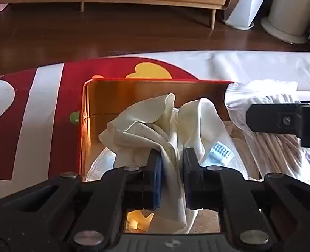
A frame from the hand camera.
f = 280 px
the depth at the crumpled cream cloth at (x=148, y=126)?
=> 6.0 inches.
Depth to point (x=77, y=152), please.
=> 11.5 inches.
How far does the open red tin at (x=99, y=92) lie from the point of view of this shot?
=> 11.6 inches.
